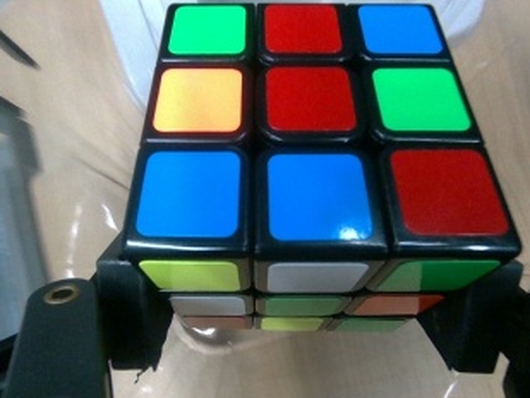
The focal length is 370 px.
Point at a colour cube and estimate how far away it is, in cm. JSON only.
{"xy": [319, 215], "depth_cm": 6.2}
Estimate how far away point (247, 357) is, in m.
0.212
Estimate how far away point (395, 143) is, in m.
0.069
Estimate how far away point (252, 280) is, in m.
0.071
